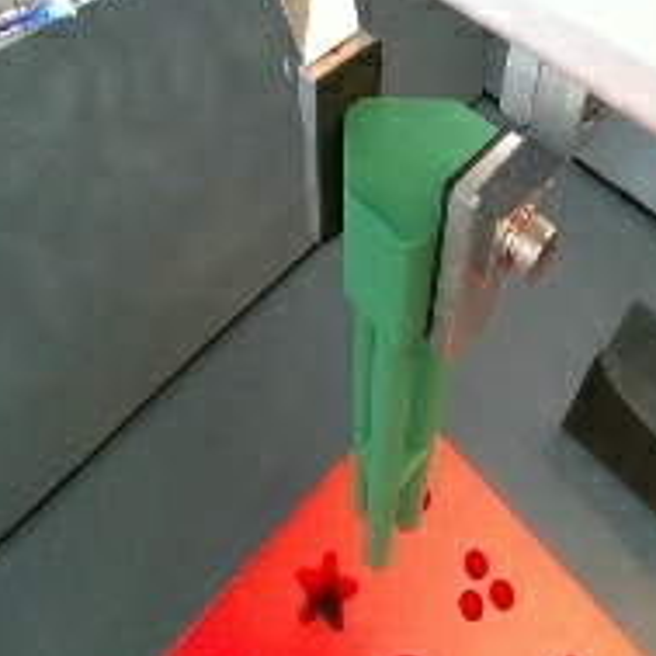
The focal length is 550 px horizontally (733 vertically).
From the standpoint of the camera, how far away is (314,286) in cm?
49.7

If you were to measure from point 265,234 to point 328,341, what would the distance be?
89mm

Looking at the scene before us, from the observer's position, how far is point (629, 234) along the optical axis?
528 millimetres

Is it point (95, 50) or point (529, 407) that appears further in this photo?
point (529, 407)

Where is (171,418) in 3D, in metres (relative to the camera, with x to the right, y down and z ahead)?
(-0.122, 0.054, 0.433)

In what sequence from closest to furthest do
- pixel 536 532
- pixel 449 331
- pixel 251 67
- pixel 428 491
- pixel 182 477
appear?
pixel 449 331
pixel 428 491
pixel 536 532
pixel 182 477
pixel 251 67

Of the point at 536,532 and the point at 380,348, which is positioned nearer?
the point at 380,348

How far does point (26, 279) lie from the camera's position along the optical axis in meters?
0.35

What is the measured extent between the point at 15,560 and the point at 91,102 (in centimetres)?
23.8

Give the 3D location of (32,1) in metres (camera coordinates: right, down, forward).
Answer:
(-0.359, -0.298, 0.703)

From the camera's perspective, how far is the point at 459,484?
0.35m

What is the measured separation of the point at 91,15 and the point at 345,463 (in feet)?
0.86

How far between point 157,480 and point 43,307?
12.0 cm

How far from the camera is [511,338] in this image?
466 mm

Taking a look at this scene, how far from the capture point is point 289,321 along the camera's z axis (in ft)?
1.57

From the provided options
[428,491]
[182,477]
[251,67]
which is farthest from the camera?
[251,67]

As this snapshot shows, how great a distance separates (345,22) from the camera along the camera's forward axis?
0.14 metres

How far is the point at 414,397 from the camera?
0.19 m

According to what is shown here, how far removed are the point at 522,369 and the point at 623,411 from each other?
93mm

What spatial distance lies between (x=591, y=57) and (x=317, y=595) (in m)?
0.32

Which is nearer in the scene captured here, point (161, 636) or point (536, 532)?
point (161, 636)

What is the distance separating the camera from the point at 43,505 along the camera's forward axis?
1.307ft

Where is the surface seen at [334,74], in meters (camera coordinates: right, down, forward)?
(0.002, -0.046, 0.135)
